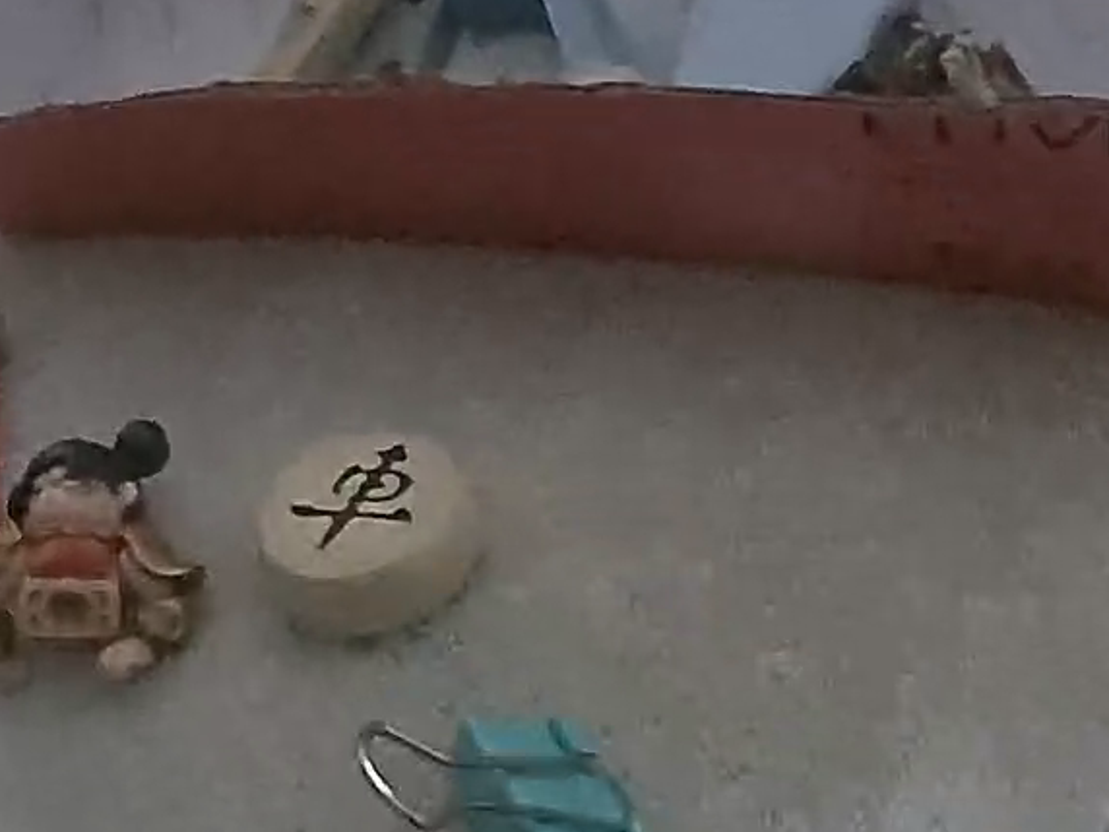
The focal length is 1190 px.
1. If some code reports x(the round beige disc) > x(the teal clip) for this photo, which way across the image, right or left, does its x-axis run?
Left.
2. In a 1x2 grid whose cells are indexed by increasing x, which cell contains the round beige disc, column 0 or column 1?
Column 0.
